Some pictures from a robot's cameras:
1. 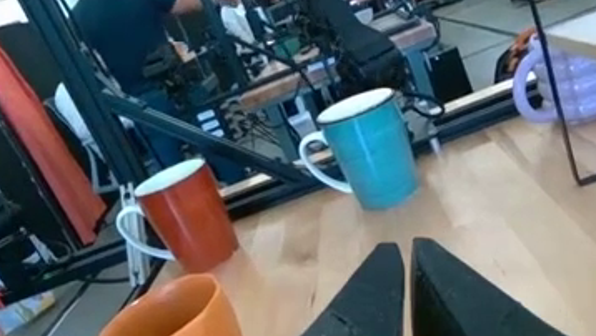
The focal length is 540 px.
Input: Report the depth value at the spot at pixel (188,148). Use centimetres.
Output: 80.7
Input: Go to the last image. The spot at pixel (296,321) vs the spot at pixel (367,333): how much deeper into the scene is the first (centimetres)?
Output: 41.3
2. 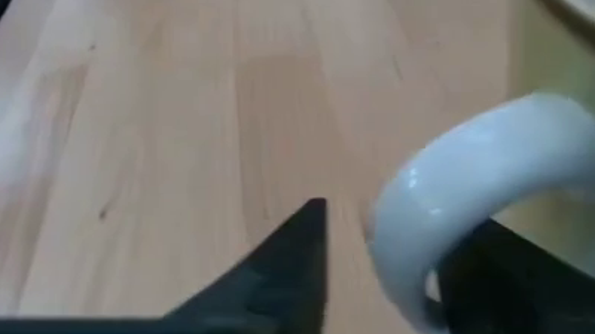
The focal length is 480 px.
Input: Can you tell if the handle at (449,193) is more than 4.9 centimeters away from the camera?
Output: yes
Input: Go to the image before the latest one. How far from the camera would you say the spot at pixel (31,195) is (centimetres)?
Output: 362.1
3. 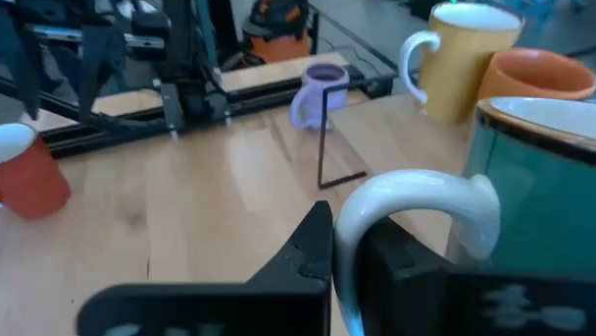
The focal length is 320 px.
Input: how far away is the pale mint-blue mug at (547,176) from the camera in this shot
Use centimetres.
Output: 7.3
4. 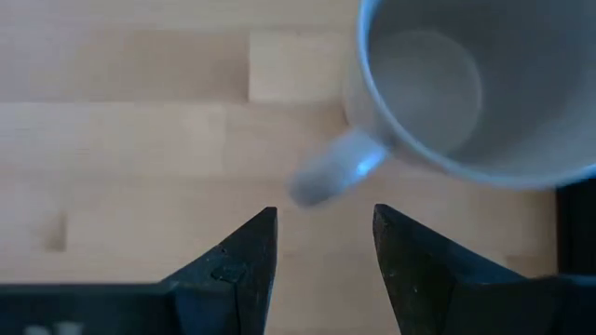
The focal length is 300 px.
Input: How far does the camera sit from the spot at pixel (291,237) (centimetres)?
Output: 18.6
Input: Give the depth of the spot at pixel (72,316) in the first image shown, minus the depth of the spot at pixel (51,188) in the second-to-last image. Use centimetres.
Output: 306.7
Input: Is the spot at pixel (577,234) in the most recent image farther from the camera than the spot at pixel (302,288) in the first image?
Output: no
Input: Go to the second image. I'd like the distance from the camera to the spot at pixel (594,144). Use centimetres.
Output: 7.4
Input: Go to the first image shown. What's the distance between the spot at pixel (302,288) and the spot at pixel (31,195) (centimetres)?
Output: 352.6
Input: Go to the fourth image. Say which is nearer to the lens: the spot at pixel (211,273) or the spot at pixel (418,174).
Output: spot at pixel (211,273)
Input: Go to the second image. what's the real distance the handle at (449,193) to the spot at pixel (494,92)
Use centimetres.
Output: 16.5
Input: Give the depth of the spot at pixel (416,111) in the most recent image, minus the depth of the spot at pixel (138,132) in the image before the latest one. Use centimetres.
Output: -43.3
